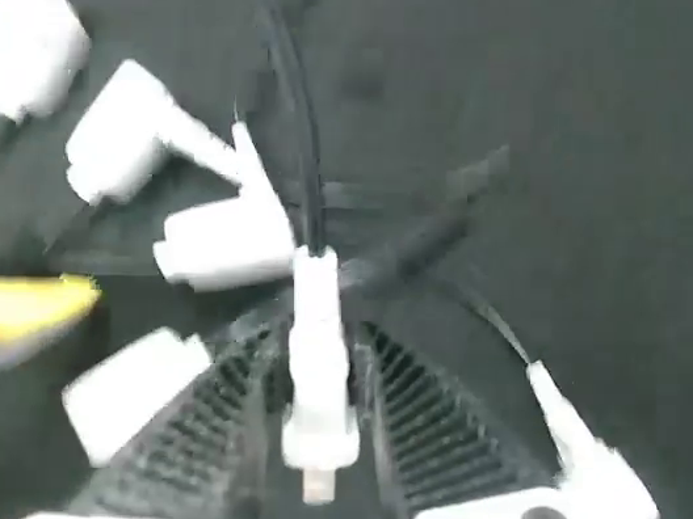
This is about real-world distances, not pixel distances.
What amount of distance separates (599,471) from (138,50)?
27.9cm

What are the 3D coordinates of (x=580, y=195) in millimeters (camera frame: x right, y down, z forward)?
(107, -29, 271)

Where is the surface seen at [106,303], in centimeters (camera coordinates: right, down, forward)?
(-10.5, 1.9, 26.4)

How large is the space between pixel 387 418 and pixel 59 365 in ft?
0.67

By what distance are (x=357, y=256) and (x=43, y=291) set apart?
0.416 ft

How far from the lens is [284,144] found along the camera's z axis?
28.2 centimetres

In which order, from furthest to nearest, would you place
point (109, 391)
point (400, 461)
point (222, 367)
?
1. point (109, 391)
2. point (222, 367)
3. point (400, 461)

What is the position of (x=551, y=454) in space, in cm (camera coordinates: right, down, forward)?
(8.2, 7.8, 24.0)

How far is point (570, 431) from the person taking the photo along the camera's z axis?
22.7 cm

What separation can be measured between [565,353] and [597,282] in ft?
0.12

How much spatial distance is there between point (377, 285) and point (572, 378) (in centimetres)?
9.0

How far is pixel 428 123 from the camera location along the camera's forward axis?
0.929ft

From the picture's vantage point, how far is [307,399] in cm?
12.1

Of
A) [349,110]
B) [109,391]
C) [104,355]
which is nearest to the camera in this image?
[109,391]

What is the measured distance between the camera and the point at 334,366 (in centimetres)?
11.9

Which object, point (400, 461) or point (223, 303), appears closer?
point (400, 461)

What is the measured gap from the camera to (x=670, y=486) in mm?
235

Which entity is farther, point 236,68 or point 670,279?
point 236,68

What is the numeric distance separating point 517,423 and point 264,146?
167 mm

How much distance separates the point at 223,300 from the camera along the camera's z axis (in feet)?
0.86

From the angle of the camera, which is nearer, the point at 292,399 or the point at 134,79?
the point at 292,399

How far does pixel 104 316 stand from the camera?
0.26 meters

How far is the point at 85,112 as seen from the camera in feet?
0.95
